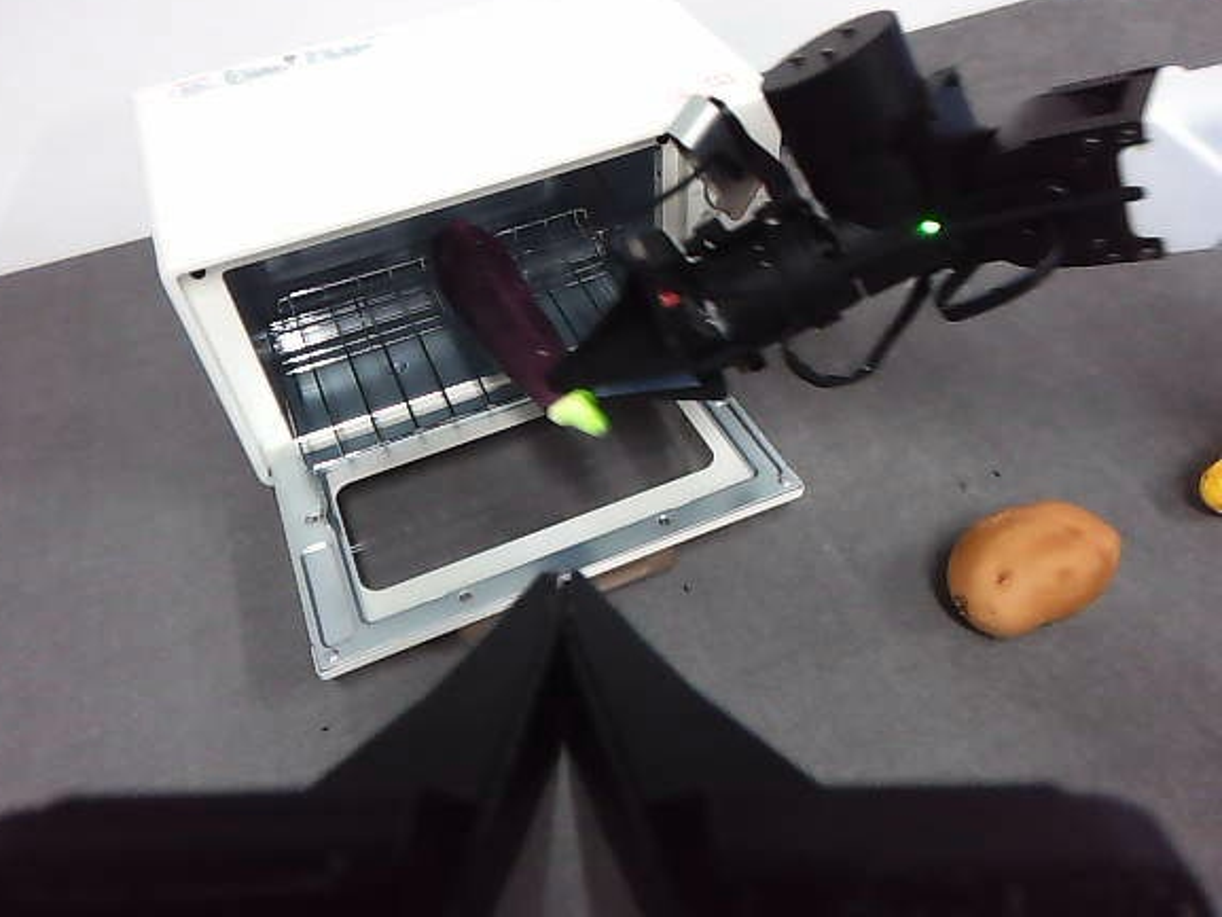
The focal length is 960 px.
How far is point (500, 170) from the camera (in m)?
0.521
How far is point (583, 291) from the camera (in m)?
0.698
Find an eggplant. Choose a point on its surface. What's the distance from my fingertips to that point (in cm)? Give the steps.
Where the fingertips would meet: pixel (568, 641), depth ≈ 12.3 cm
Eggplant: pixel (475, 270), depth ≈ 57.9 cm
Forward = object depth - fingertip depth = 57.9 - 12.3 = 45.6 cm
Right of the fingertips ≈ -5.2 cm
Down from the fingertips ≈ -11.5 cm
Total distance = √(forward² + right² + down²) = √(45.6² + (-5.2)² + (-11.5)²) = 47.3 cm
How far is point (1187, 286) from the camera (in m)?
0.708
